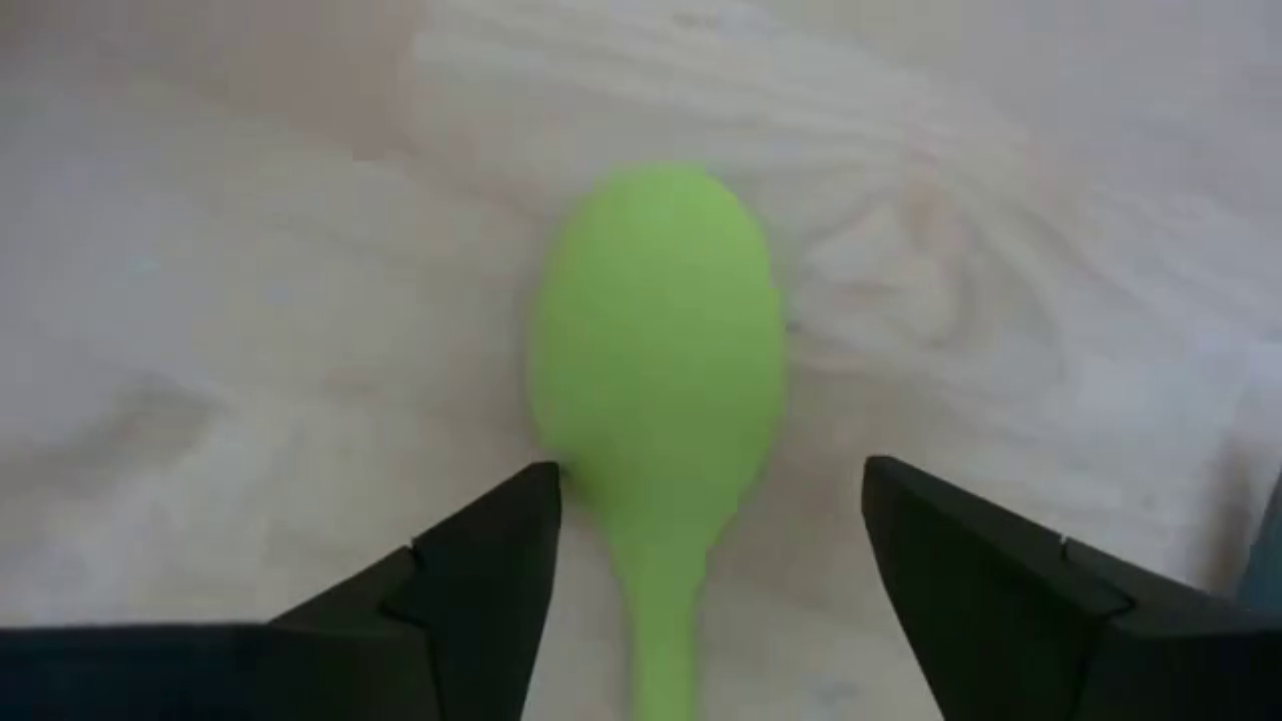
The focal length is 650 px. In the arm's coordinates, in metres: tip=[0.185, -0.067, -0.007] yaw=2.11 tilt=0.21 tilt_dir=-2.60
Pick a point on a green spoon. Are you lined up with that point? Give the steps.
Green spoon: at (656, 339)
Spot straight below the gripper: (702, 466)
Gap right in the image ≈ -0.009 m
Gap up in the image ≈ 0.023 m
Image right, in the arm's axes = (cos(yaw), sin(yaw)) = (cos(2.11), sin(2.11)) = (-0.513, 0.858)
Image up, in the arm's axes = (-sin(yaw), cos(yaw)) = (-0.858, -0.513)
Move = gap right × image right + gap up × image up = -0.009 × (-0.513, 0.858) + 0.023 × (-0.858, -0.513) = (-0.015, -0.020) m
Target = tip + move = (0.185, -0.067) + (-0.015, -0.020) = (0.170, -0.087) m
Distance to move = √((-0.015)² + (-0.020)²) = 0.025 m
Lined up (within 0.02 m)? 0.025 ≥ 0.02, so no
